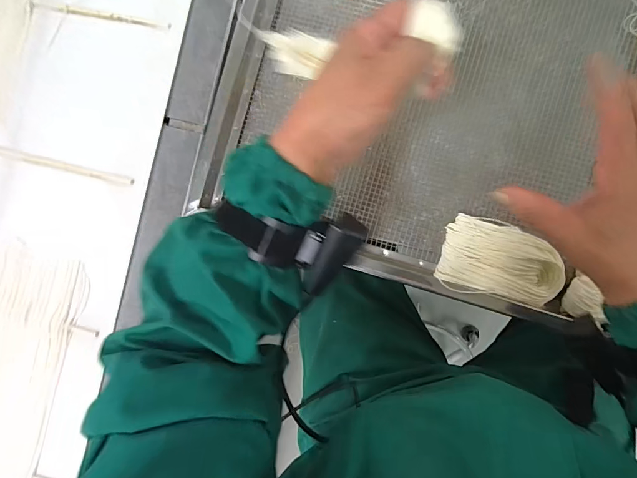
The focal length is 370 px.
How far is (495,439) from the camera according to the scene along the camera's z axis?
0.27 metres

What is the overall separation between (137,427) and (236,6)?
0.47 meters

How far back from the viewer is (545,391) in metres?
0.43

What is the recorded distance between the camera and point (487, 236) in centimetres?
41.4

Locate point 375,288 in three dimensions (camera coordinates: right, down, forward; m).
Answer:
(0.081, 0.068, 0.504)

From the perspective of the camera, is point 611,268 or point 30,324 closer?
point 611,268

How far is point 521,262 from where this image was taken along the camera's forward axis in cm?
40.7

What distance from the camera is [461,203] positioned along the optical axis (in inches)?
17.16

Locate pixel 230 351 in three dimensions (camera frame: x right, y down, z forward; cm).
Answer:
(-6.2, 8.1, 27.6)

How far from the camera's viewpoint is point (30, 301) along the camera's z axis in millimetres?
535

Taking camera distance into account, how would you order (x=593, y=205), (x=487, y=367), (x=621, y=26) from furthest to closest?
(x=487, y=367) > (x=621, y=26) > (x=593, y=205)

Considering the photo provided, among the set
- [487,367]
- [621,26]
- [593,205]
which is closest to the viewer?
[593,205]

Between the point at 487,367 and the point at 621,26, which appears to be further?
the point at 487,367

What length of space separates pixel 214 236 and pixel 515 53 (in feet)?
1.34

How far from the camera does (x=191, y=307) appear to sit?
0.910 feet

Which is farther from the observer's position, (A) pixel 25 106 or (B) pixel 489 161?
(A) pixel 25 106

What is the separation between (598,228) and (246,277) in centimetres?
25.5

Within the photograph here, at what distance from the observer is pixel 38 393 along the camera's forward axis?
0.53m

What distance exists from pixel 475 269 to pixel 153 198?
0.42m

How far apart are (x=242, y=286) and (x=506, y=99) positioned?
0.38 m

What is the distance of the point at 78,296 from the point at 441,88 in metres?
0.52

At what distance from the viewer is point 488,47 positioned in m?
0.43

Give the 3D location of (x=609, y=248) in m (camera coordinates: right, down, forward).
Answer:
(0.208, 0.007, 0.243)
